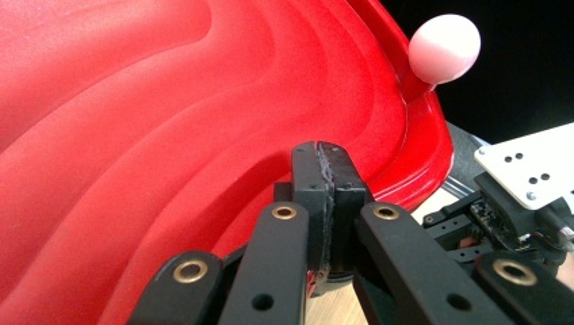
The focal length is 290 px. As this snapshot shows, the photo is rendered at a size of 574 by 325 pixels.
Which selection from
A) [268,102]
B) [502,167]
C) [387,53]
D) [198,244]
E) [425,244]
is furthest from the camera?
[502,167]

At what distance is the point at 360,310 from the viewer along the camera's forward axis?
15.37 inches

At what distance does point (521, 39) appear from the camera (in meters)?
0.70

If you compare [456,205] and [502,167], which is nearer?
[502,167]

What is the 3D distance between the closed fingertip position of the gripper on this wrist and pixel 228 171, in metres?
0.03

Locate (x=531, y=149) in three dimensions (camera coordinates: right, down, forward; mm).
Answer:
(168, -9, 200)

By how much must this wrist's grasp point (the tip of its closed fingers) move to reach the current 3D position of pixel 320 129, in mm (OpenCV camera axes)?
(6, -18, 27)

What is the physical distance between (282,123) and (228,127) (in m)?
0.03

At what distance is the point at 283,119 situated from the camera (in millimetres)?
133

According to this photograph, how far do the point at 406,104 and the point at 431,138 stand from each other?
0.096 feet

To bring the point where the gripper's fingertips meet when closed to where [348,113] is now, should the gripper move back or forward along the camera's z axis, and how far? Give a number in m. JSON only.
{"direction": "forward", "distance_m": 0.035}

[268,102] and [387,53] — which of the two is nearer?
[268,102]

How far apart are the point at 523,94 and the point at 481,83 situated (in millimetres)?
127

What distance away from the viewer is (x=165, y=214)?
10.4 centimetres

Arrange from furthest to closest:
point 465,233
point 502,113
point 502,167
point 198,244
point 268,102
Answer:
1. point 502,113
2. point 465,233
3. point 502,167
4. point 268,102
5. point 198,244

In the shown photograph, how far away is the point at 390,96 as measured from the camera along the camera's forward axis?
0.16 metres

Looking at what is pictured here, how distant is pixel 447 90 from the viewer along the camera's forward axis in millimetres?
1018

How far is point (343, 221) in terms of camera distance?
8.1 cm

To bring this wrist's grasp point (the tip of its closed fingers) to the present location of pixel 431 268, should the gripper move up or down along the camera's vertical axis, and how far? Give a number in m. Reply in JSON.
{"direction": "down", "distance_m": 0.018}

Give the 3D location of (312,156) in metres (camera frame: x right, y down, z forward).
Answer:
(0.008, -0.002, 0.099)

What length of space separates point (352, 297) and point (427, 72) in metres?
0.34

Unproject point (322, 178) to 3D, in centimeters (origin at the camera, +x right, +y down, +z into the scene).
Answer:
(1.0, 0.4, 8.6)

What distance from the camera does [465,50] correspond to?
13.4 centimetres

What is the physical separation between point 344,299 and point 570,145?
304 millimetres

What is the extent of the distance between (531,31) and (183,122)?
0.87 meters

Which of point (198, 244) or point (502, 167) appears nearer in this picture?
point (198, 244)

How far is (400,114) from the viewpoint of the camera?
157 millimetres
